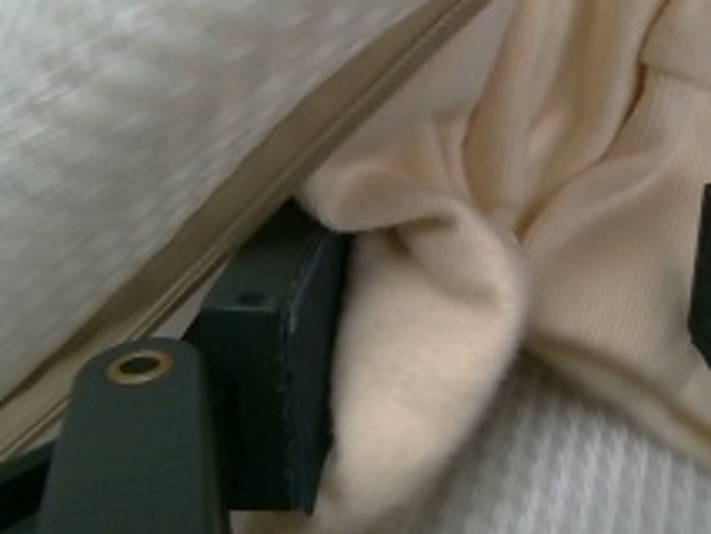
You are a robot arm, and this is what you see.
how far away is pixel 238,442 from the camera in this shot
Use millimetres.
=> roughly 79mm
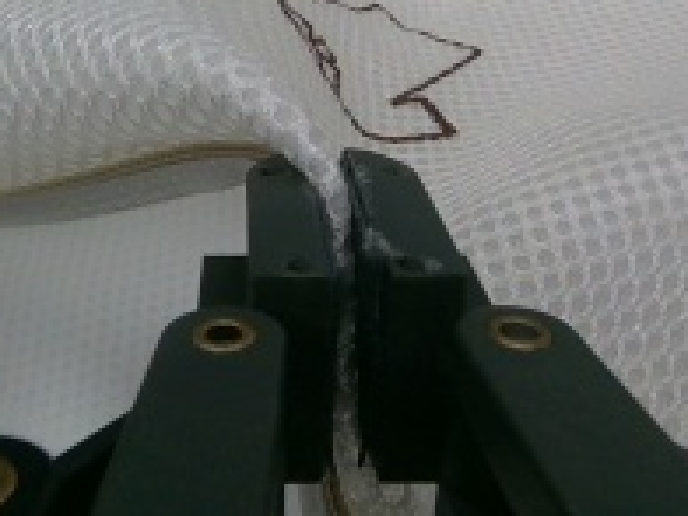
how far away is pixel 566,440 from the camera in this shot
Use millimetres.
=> roughly 61mm
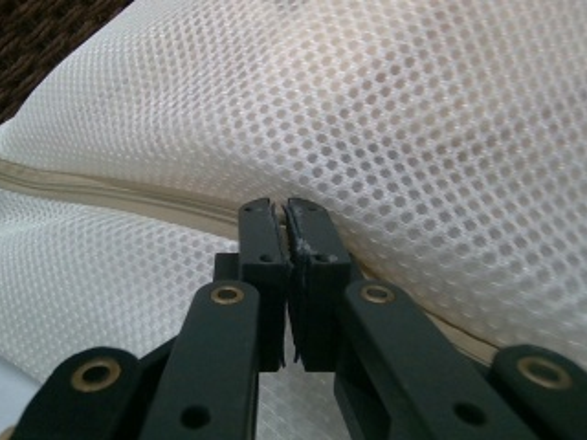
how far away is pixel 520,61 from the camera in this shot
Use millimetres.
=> roughly 107mm
